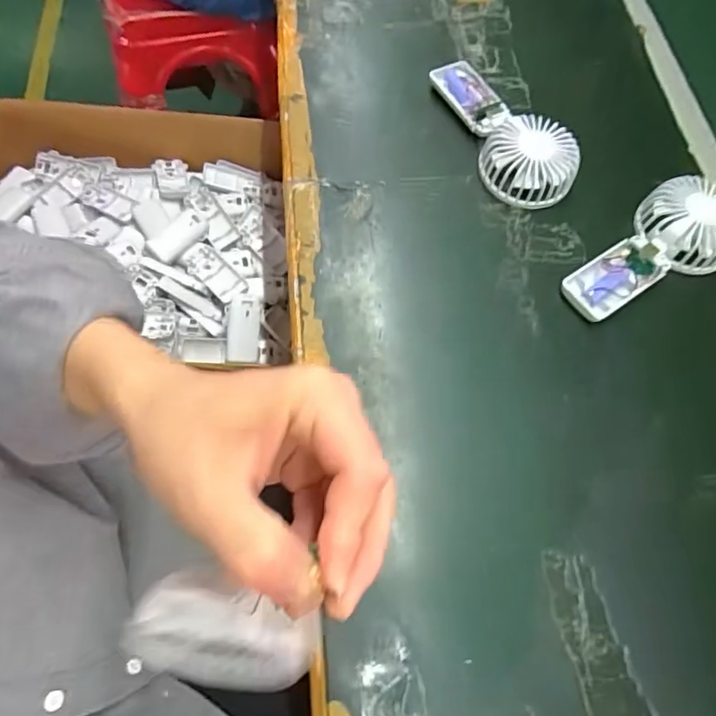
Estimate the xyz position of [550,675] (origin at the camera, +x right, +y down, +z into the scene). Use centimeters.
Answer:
(12.2, 20.1, 34.7)

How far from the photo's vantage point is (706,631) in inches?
14.21

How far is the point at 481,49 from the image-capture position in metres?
0.579

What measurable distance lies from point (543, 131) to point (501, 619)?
40.7 centimetres

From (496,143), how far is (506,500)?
1.047 feet

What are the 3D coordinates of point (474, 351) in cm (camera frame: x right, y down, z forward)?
(9.4, -0.5, 44.1)

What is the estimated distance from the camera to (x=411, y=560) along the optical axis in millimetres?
374

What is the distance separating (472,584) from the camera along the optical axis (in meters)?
0.370

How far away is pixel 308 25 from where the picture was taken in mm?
585

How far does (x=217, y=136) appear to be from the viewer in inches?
32.54

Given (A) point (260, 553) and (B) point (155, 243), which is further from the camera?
(B) point (155, 243)

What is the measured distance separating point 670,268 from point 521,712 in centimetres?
36.2

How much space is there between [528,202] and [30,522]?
46.9 centimetres

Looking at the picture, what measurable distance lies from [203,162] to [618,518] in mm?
762

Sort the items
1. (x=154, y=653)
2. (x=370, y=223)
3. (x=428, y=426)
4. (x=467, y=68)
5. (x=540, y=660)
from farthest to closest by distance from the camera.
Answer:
(x=467, y=68)
(x=370, y=223)
(x=428, y=426)
(x=540, y=660)
(x=154, y=653)

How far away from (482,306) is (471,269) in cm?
4.0

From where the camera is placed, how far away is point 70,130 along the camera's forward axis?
32.12 inches

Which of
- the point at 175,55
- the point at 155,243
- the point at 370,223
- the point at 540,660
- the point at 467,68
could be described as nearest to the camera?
the point at 540,660

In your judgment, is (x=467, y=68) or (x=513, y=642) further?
(x=467, y=68)

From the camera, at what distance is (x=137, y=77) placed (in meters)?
0.999

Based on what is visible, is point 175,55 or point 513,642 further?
point 175,55

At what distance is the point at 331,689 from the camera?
339 mm

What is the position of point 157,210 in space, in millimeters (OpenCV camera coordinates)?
(-292, -215, 801)
